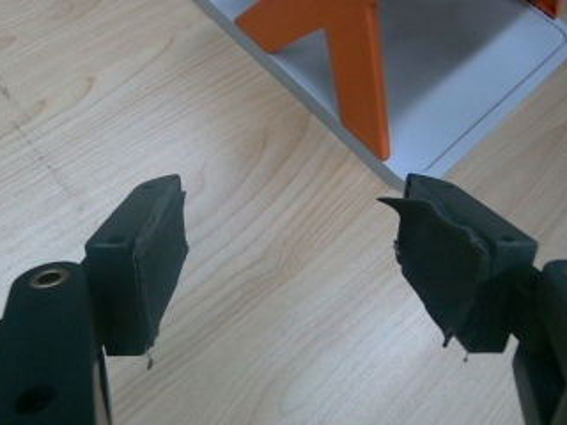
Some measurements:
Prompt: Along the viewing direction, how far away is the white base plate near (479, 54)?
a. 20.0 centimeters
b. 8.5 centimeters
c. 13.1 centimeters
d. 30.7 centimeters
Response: d

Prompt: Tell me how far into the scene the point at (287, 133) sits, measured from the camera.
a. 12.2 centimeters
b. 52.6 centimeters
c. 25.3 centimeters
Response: c

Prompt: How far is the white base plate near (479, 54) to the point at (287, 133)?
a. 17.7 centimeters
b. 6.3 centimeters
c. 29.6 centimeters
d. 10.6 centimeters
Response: a

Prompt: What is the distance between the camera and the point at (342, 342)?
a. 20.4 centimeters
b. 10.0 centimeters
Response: a

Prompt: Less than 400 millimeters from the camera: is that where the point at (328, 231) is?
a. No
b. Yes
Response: b

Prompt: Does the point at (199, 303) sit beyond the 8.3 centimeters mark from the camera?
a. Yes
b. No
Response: a

